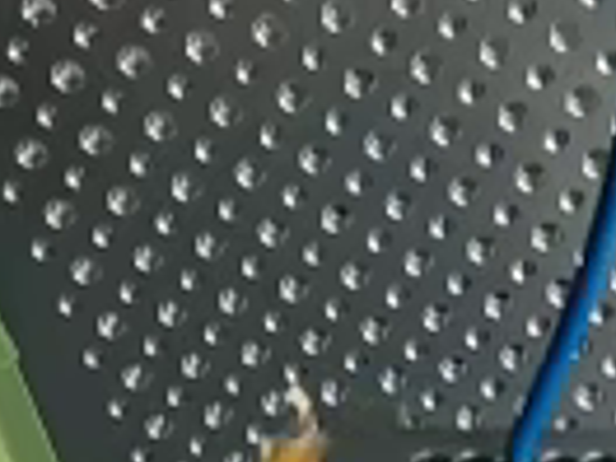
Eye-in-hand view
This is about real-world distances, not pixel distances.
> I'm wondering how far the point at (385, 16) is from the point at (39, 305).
The distance is about 147 mm.
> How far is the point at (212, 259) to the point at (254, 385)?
Looks like 47 mm.
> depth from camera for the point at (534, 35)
388 mm, roughly.
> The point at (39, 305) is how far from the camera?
Depth: 457 mm.
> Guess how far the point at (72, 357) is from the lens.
I'd say 464 mm.
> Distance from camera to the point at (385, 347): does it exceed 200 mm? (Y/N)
Y.
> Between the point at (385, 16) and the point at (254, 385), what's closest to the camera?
The point at (385, 16) is the nearer one.
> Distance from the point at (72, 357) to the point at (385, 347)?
It comes to 100 mm.
